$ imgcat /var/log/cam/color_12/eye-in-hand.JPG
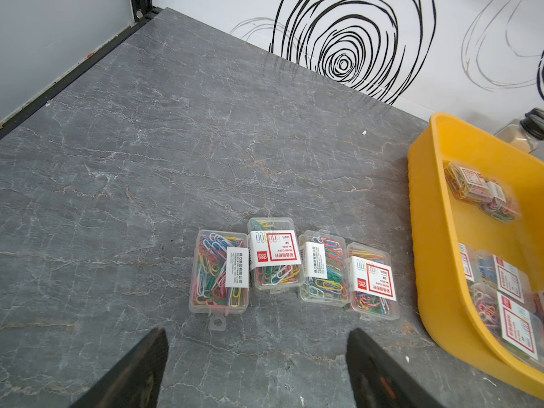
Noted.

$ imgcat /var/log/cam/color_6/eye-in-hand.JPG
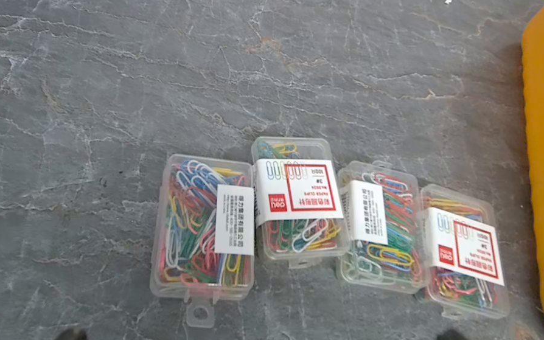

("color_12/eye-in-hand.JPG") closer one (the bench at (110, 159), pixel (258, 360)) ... Pixel (258, 360).
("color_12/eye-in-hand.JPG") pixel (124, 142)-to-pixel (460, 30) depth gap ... 18 cm.
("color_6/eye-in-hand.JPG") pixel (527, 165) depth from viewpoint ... 35 cm.
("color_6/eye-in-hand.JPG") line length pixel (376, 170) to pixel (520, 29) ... 30 cm.
